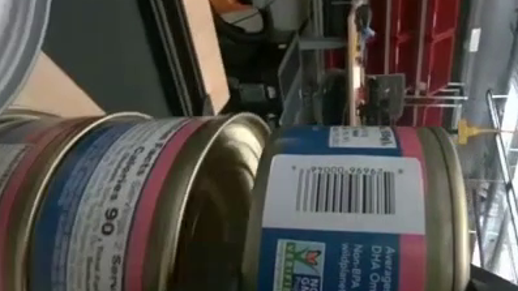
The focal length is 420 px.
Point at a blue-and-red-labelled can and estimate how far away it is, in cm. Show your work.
Position in the image: (356, 264)
Edge pixels: (243, 270), (468, 274)
Size in the image = √((468 - 243)² + (274 - 270)²) = 225 px
Physical size ≈ 4.2 cm
Distance = focal length × physical size / size in the image = 420 × 4.2 / 225 = 7.8 cm
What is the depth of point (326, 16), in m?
4.115
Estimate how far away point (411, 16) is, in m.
4.101
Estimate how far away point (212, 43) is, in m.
0.678
